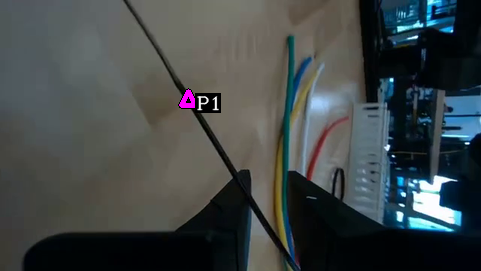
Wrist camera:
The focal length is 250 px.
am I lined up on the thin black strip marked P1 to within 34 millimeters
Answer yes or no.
no
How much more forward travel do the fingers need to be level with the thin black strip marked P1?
approx. 22 millimeters
